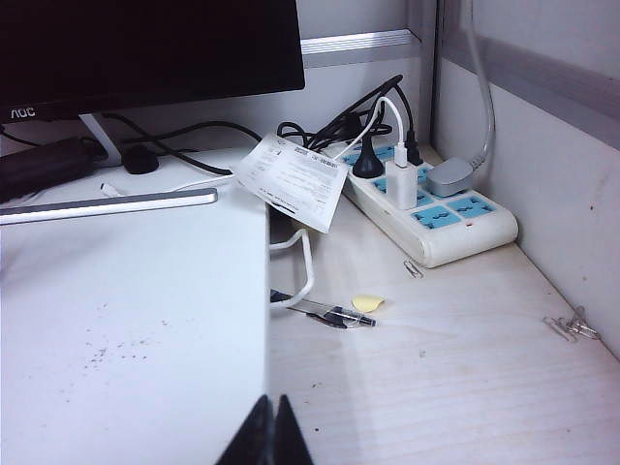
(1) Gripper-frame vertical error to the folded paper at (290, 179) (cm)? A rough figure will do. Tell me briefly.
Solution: Move 11 centimeters down.
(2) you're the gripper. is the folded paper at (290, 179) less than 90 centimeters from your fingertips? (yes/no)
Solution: yes
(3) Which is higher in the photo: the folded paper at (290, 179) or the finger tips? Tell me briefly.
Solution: In the photo, the folded paper at (290, 179) appears higher than the finger tips.
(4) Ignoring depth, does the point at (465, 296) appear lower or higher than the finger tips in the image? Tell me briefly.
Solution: In the image, the point at (465, 296) appears higher than the finger tips.
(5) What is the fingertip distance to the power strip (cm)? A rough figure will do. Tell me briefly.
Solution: About 38 centimeters from the power strip.
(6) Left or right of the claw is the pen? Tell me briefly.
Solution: Right, I think.
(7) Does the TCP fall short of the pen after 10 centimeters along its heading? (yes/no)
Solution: yes
